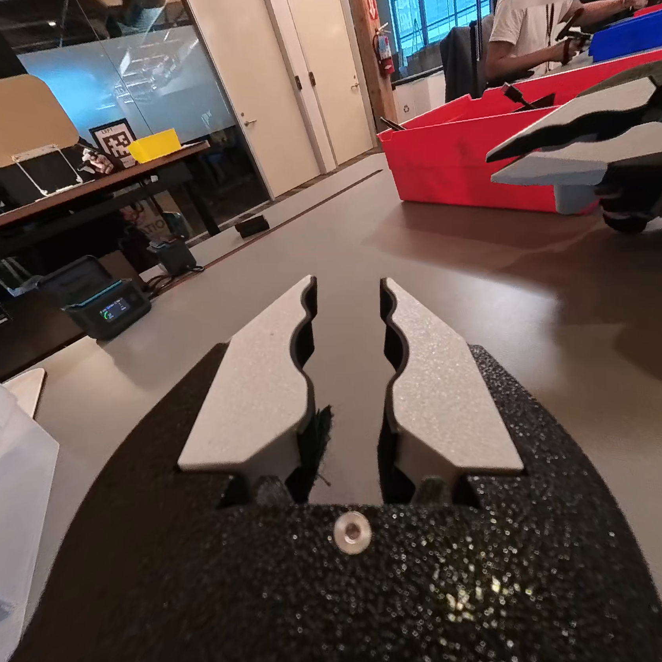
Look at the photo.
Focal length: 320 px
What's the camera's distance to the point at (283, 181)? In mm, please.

4244 millimetres

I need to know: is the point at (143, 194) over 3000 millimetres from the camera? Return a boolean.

false

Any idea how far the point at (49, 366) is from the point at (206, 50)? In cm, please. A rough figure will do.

424 centimetres

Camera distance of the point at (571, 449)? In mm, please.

65 millimetres

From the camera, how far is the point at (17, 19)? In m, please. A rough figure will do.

2.53 metres

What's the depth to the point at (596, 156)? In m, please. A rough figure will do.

0.18 metres

